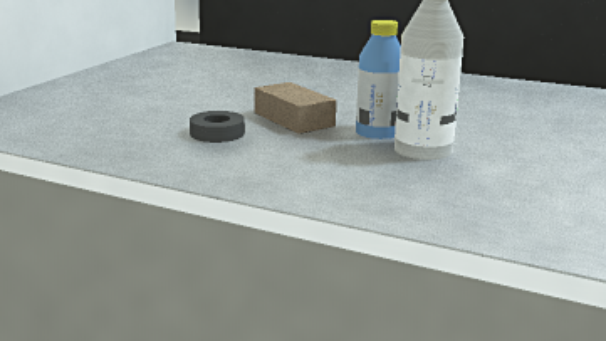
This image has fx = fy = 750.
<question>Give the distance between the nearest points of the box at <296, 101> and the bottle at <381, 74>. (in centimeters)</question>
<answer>2.6</answer>
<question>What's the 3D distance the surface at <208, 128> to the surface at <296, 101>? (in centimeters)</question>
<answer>11.6</answer>
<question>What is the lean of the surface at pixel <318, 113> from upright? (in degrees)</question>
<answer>1</answer>
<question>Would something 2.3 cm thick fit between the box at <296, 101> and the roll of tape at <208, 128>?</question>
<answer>Yes</answer>
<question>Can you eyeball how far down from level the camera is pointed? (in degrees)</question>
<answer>21</answer>
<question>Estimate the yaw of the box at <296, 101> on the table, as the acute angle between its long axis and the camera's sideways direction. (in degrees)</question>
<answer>55</answer>
